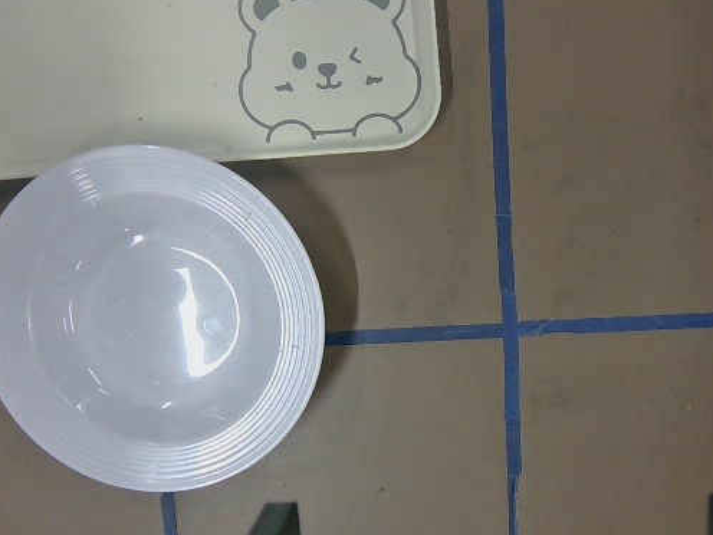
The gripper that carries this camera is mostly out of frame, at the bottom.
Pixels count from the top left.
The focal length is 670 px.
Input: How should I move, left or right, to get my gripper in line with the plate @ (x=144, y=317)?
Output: The answer is left.
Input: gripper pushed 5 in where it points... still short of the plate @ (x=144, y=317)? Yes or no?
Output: yes
